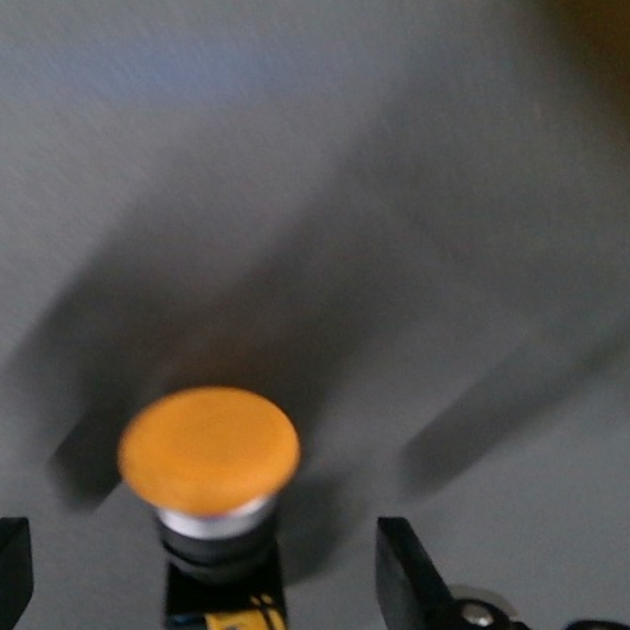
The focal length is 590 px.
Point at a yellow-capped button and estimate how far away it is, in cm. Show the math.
Position in the image: (204, 451)
Opposite edges: (119, 451), (299, 451)
Size in pixels = 299 - 119 = 180 px
Real size ~ 3.9 cm
Depth = focal length * real size / size in pixels = 590 * 3.9 / 180 = 12.8 cm
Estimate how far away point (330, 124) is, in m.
0.117
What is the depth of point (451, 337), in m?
0.140
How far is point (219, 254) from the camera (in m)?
0.127
